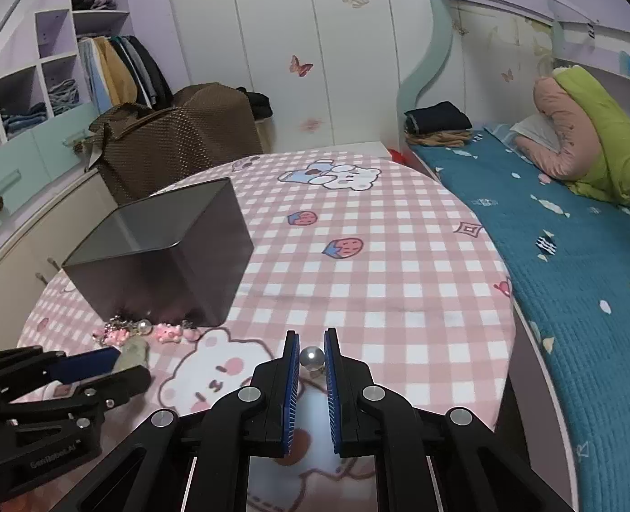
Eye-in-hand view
Q1. Which is closer: pixel (415, 48), pixel (88, 345)?
1. pixel (88, 345)
2. pixel (415, 48)
A1. 1. pixel (88, 345)

Q2. What's the length of the vector from pixel (161, 426) to pixel (415, 48)?
1. 3488mm
2. 821mm
3. 398mm
4. 1692mm
A2. 4. 1692mm

Q3. Which one is more in the foreground, pixel (264, 283) or pixel (306, 36)?
1. pixel (264, 283)
2. pixel (306, 36)
A3. 1. pixel (264, 283)

